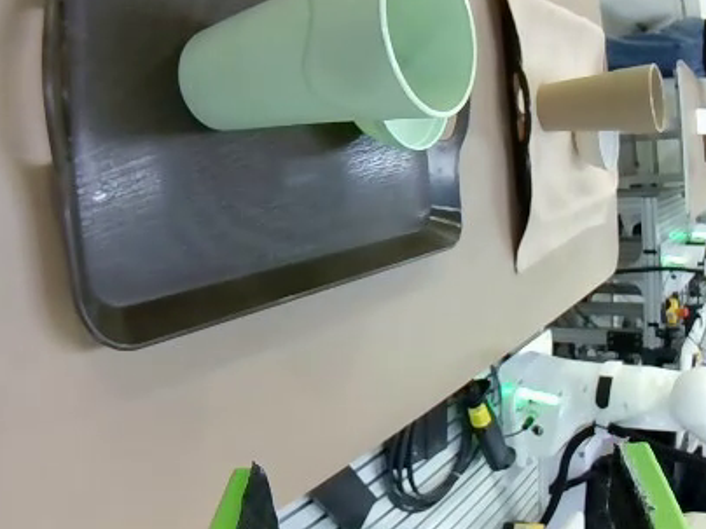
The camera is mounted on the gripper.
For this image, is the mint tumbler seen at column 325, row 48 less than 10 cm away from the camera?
no
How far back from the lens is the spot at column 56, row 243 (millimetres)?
The z-distance from the camera to the spot at column 56, row 243 is 308 mm.
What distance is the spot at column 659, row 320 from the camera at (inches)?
The spot at column 659, row 320 is at a depth of 90.0 in.
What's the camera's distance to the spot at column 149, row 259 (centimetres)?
The camera sees the spot at column 149, row 259 at a depth of 35.3 cm.
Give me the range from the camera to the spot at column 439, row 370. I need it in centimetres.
The spot at column 439, row 370 sits 62.1 cm from the camera.
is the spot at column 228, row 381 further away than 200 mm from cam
yes
